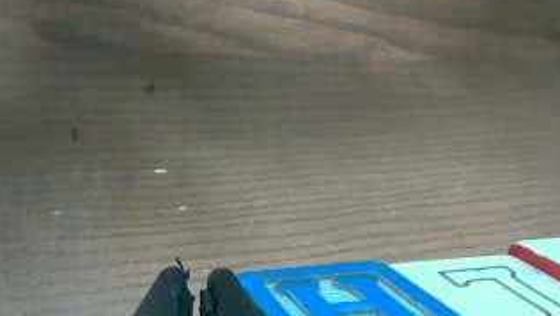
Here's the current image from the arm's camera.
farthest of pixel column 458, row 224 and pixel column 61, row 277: pixel column 458, row 224
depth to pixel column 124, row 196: 225 mm
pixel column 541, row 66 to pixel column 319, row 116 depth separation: 83 mm
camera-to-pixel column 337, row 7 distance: 294 mm
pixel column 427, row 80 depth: 314 mm
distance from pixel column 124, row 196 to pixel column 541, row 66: 263 mm
